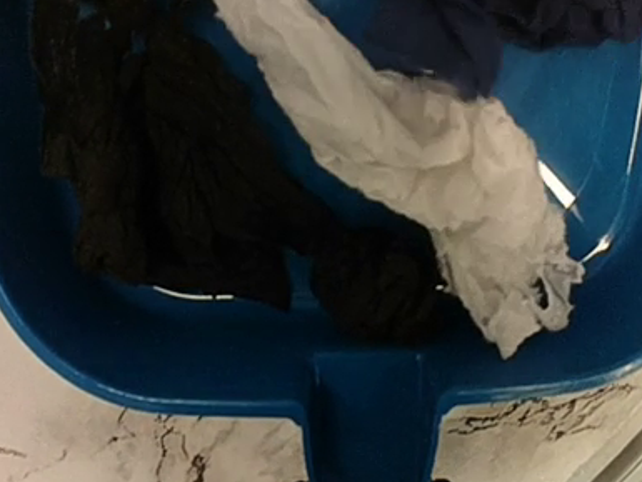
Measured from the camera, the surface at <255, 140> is 3 inches away.
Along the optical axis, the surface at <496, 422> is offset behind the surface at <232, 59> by 1 inch.
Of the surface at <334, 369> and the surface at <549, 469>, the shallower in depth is the surface at <334, 369>.
